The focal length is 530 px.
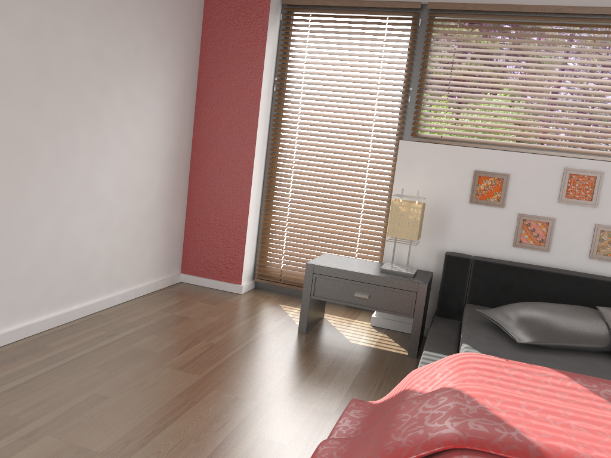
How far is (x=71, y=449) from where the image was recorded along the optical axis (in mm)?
1734

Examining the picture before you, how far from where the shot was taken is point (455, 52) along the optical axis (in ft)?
11.3

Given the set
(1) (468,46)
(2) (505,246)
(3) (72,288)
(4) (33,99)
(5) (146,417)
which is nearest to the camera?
(5) (146,417)

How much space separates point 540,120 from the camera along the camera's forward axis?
334cm

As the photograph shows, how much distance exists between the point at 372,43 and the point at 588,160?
157cm

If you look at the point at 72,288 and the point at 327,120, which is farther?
the point at 327,120

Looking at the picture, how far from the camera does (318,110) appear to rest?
12.1ft

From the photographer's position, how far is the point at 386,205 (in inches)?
143

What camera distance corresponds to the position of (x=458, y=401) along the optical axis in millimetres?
1628

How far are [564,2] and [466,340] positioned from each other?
213 centimetres

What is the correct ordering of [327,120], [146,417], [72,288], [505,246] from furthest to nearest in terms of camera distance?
[327,120] > [505,246] > [72,288] > [146,417]

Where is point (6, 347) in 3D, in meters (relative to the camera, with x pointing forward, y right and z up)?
(2.46, -1.39, -0.55)

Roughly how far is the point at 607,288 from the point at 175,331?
7.70ft

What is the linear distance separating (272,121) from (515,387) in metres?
2.57

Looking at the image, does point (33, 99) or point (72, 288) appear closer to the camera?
point (33, 99)

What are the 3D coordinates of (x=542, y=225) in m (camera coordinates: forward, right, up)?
(3.08, 1.38, 0.02)

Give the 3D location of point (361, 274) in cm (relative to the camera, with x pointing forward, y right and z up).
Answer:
(298, 32, -26)

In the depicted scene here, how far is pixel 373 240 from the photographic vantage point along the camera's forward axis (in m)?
3.67

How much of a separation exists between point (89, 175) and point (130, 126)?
43 cm

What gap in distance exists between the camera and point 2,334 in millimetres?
2452

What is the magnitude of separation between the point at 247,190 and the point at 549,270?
200 cm

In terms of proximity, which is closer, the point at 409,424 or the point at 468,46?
the point at 409,424

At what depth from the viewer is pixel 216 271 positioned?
387 cm
